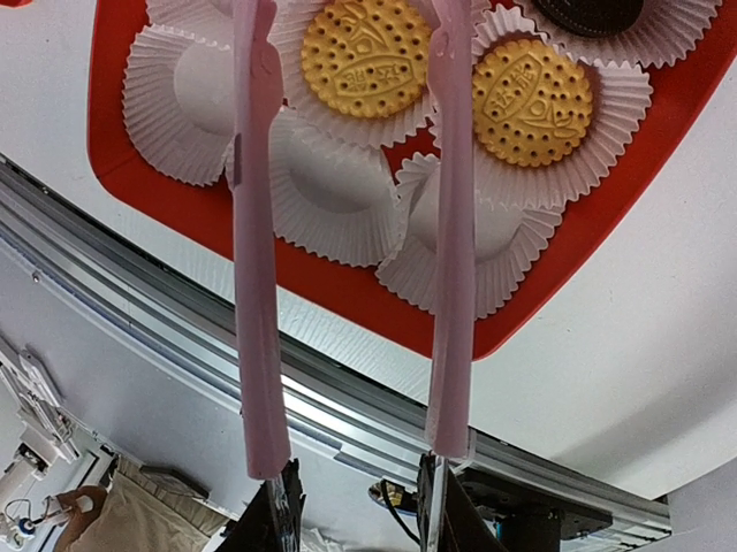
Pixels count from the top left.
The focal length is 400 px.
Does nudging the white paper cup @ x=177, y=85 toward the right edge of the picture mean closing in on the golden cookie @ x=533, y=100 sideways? yes
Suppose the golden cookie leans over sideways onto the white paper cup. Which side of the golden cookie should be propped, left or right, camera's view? left
